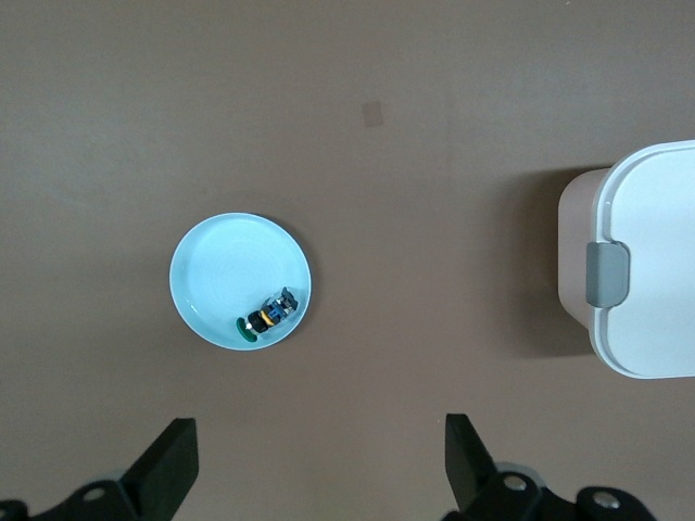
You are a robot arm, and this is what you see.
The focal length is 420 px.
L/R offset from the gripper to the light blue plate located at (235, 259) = left 14.4 cm
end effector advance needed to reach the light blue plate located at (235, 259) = 39.8 cm
